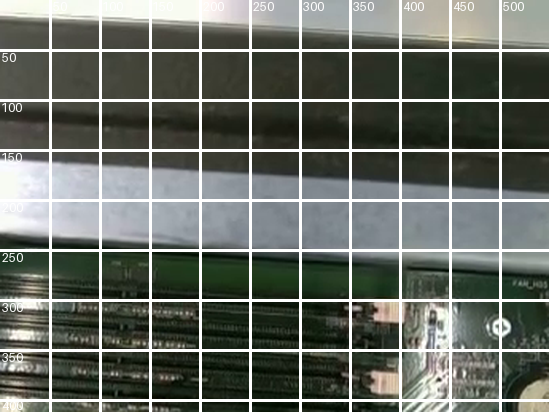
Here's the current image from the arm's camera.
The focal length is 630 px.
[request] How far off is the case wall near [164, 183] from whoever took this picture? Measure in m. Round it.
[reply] Depth: 0.05 m.
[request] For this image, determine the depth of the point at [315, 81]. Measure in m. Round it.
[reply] 0.05 m from the camera.
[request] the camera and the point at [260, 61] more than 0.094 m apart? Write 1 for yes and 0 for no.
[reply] 0
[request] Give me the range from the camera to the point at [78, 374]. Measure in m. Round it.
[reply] It's 0.19 m away.
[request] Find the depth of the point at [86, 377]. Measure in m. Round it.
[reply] 0.19 m from the camera.
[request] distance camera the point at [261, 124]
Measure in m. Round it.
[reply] The depth is 0.05 m.
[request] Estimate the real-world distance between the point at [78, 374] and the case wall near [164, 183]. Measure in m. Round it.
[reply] About 0.16 m apart.
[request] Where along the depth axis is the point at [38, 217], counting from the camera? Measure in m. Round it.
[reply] The point at [38, 217] sits about 0.05 m away.
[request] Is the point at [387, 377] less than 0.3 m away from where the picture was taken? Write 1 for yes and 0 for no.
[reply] 1
